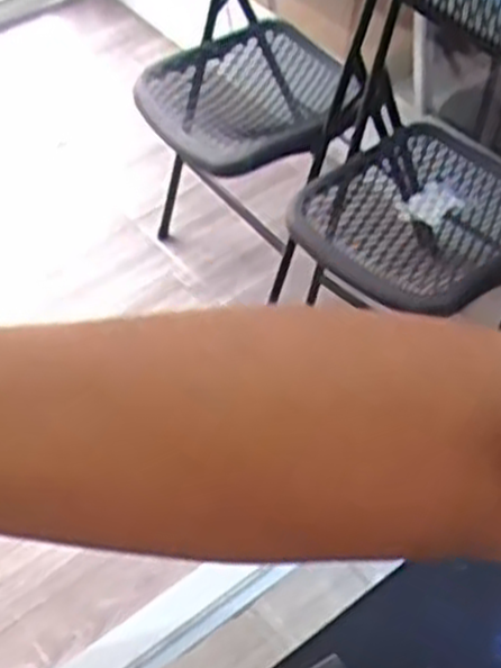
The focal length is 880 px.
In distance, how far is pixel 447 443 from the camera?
0.289m

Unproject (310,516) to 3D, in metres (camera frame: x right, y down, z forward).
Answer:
(0.020, 0.063, 0.302)

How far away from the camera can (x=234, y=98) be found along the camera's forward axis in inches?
99.16

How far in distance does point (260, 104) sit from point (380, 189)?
2.395ft

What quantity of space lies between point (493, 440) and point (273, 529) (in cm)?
8.3

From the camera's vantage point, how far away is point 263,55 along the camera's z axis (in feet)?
7.997

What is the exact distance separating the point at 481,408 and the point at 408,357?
3.0cm

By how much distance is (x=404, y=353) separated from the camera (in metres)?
0.295

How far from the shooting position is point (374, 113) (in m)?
2.002

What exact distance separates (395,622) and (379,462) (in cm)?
23.2

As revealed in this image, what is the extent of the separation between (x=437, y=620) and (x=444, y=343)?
24.8 cm

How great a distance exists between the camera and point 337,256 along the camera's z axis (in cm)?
172.1

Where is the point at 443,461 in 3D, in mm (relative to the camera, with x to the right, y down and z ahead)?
(65, 42, 291)

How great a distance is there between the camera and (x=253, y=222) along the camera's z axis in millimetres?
2197

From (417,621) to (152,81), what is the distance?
193.9 centimetres

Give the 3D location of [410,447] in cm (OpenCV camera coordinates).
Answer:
(5.3, 3.7, 29.0)

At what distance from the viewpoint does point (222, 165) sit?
2004 millimetres

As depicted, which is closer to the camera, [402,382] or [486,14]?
[402,382]

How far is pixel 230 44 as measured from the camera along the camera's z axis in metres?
2.366
